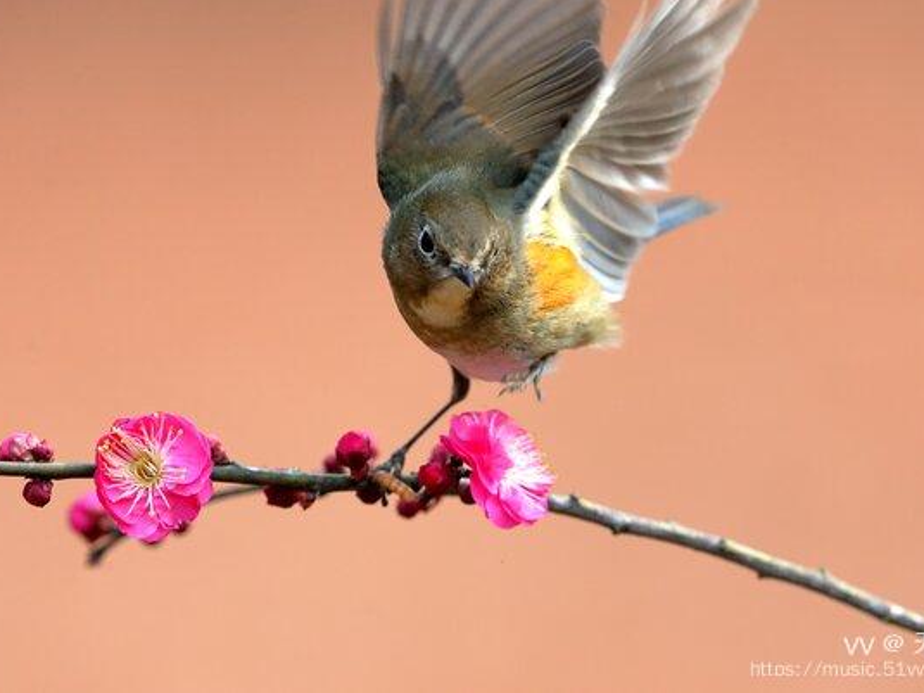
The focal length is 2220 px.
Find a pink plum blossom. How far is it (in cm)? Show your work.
Pixel: (152, 474)
Edges: (139, 538), (166, 413)
Size in pixels = √((166 - 139)² + (538 - 413)²) = 128 px
Real size ≈ 2.1 cm
Depth = focal length · real size / size in pixels = 2220 · 2.1 / 128 = 36.4 cm
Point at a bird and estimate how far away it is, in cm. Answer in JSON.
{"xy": [536, 123], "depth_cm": 47.2}
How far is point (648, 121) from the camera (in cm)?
46.5
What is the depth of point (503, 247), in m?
0.45
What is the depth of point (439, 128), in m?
0.49
